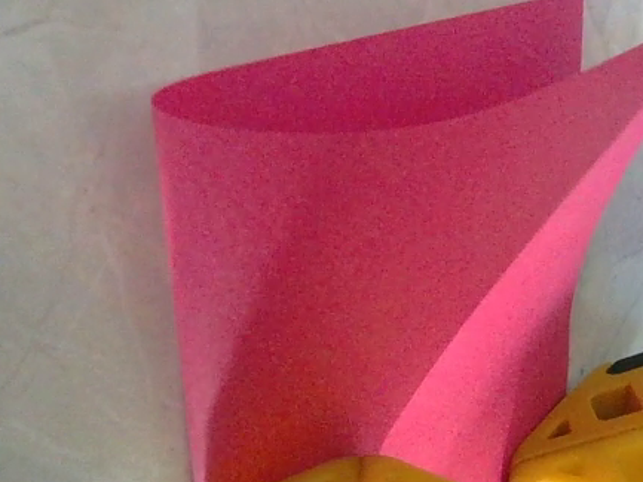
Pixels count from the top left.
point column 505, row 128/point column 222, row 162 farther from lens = point column 505, row 128
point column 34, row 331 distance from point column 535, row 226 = 86mm
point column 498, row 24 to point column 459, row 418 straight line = 69mm
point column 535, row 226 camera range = 108mm
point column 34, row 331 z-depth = 56mm
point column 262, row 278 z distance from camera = 69mm
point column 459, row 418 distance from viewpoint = 107mm
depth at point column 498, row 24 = 90mm
